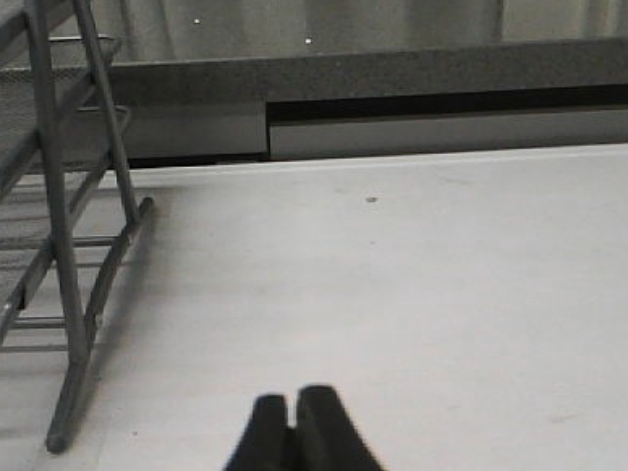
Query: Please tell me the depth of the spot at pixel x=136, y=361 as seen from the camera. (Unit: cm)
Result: It's roughly 43.9 cm from the lens.
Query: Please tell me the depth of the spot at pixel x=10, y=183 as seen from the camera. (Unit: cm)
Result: It's roughly 35.8 cm from the lens.
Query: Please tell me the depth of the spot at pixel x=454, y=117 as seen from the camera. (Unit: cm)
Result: It's roughly 67.8 cm from the lens.
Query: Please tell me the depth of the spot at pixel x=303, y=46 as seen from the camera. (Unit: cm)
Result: It's roughly 67.1 cm from the lens.
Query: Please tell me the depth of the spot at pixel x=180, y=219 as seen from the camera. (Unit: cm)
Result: It's roughly 59.6 cm from the lens.
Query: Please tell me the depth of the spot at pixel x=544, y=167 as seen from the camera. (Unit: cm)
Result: It's roughly 65.4 cm from the lens.
